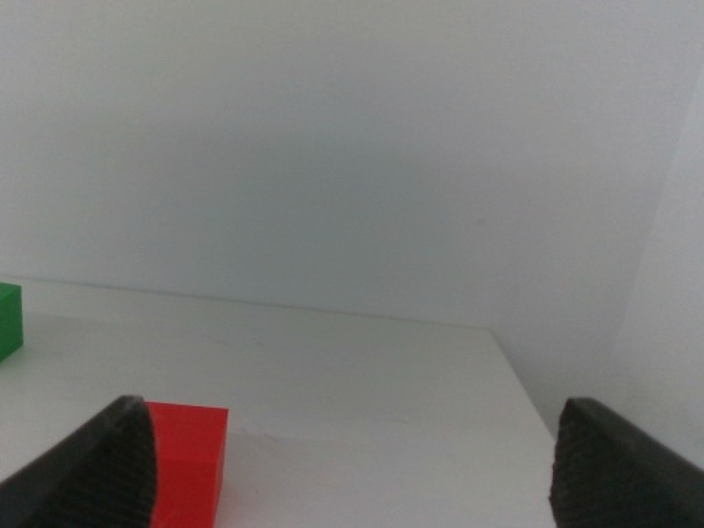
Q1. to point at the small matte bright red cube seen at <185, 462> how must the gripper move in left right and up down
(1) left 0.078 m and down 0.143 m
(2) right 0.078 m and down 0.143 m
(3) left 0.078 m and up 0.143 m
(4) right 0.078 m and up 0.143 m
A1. (1) left 0.078 m and down 0.143 m

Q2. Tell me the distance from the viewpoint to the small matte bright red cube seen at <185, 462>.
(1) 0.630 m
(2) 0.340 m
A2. (2) 0.340 m

